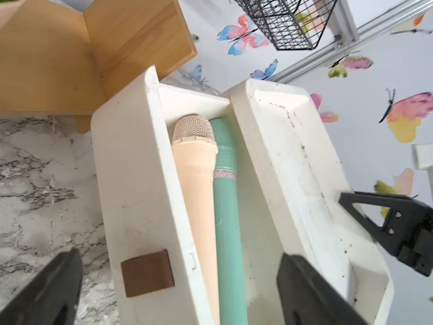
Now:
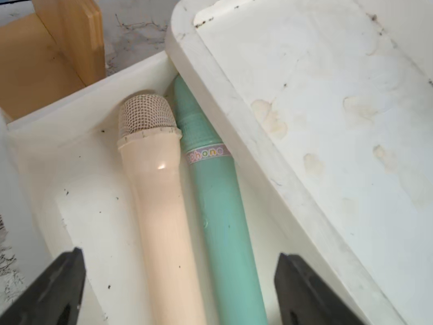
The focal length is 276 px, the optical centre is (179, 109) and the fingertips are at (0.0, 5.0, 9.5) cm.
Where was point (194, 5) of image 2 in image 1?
[254, 84]
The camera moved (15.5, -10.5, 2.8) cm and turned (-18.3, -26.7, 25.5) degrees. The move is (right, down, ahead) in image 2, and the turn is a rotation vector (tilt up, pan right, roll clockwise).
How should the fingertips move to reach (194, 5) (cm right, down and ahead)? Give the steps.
Same point in image 1: (254, 84)
Lens distortion: small
Without the rotation = (254, 84) rotated by (18.3, 26.7, -25.5) degrees = (391, -114)
Disparity in x = 391 - 194 = 197 px
Pixels from centre = 391 - 179 = 212 px
Depth = (focal length * move right - pixels from centre * move ahead) / disparity = (276 * 15.5 - 212 * 2.8) / 197 = (4278 - 593.6) / 197 = 3684.4 / 197 = 18.7 cm
Right of the camera ≈ 1.0 cm
Down from the camera ≈ -6.7 cm
From the fingertips = (right, down, depth) - fingertips = (1.0, -6.7, 18.7) - (0.0, 5.0, 9.5) = (1.0, -11.7, 9.2) cm
Between the fingers? no
